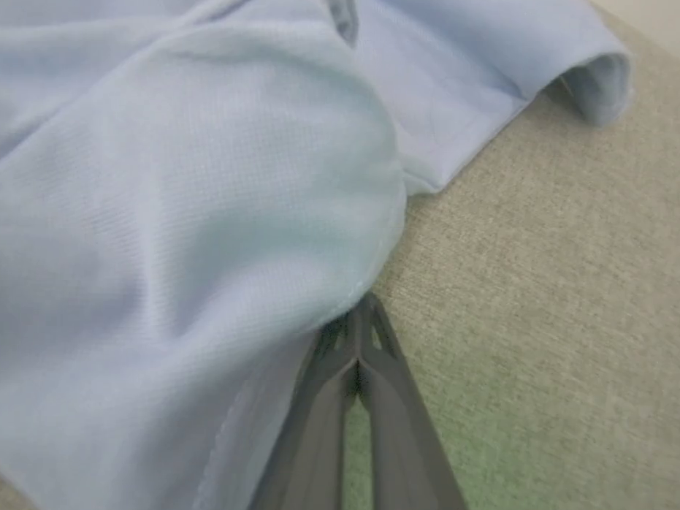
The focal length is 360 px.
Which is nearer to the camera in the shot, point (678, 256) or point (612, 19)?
point (678, 256)

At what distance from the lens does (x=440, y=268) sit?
10.9 centimetres

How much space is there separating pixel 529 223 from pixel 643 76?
12.3 centimetres

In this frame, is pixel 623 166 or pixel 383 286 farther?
pixel 623 166

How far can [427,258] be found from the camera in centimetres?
10.9

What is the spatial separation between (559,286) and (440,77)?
0.085m

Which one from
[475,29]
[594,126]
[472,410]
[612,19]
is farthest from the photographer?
[612,19]

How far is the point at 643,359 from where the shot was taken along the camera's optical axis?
0.112 metres

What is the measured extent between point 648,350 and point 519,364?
51mm

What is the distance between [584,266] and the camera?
11.9cm

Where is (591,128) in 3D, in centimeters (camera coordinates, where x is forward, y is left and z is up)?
(14.2, -10.5, 5.3)

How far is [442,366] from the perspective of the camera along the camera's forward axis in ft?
0.330

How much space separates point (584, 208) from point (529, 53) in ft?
0.190

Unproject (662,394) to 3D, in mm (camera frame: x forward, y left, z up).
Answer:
(109, -106, -46)

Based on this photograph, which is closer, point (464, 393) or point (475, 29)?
point (464, 393)

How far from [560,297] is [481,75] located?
3.31 inches

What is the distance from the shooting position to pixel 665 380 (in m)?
0.111

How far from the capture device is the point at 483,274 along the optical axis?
4.37 inches

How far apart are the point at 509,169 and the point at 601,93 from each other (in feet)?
0.152

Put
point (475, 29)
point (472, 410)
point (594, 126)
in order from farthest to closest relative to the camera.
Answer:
point (594, 126)
point (475, 29)
point (472, 410)

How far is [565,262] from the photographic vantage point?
118mm

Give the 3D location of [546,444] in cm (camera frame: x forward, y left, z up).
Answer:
(9.8, -5.9, -5.4)

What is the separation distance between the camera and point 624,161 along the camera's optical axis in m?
0.140
